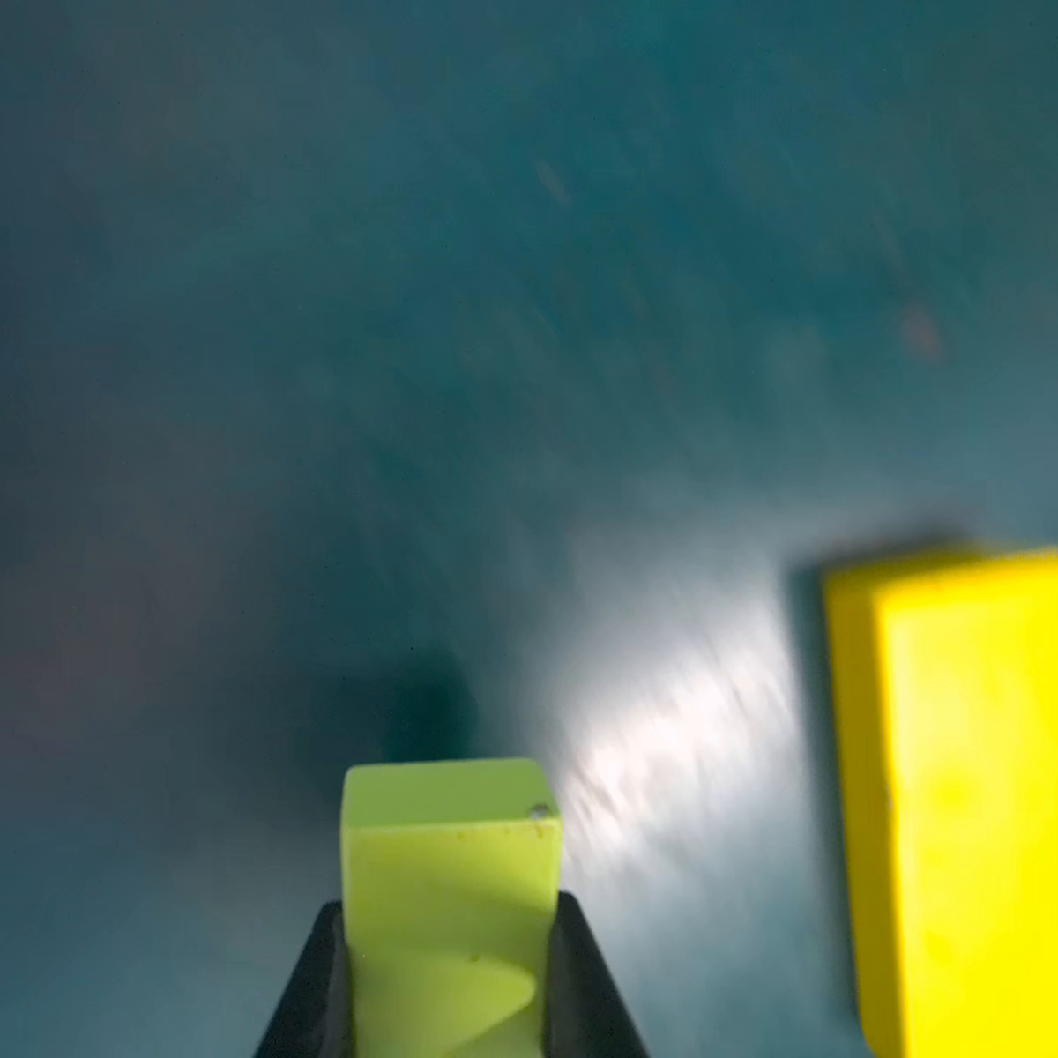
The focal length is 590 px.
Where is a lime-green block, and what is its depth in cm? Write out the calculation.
Pixel: (448, 831)
Edges: (344, 908), (555, 908)
Apparent span = 555 - 344 = 211 px
Physical span ≈ 2.9 cm
Depth = focal length × physical span / apparent span = 590 × 2.9 / 211 = 8.1 cm
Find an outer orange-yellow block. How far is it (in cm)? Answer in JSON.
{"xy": [954, 626], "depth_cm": 9.3}
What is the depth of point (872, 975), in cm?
11.3
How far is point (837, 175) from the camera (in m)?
0.09
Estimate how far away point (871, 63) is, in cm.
9.0
